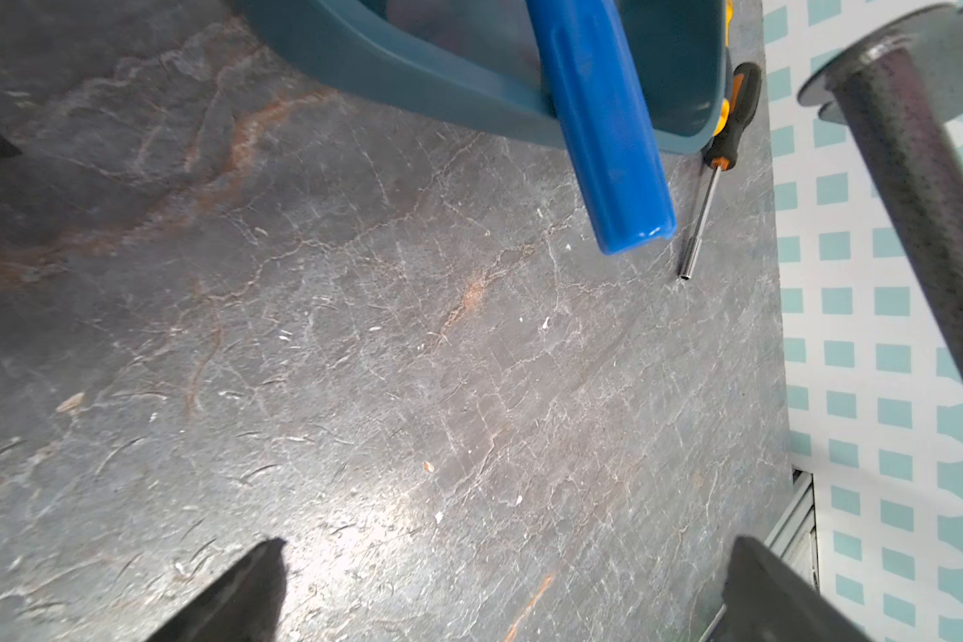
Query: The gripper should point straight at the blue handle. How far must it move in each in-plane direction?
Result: right by 28 millimeters, up by 89 millimeters
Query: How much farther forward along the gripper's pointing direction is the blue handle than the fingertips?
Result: 98 millimeters
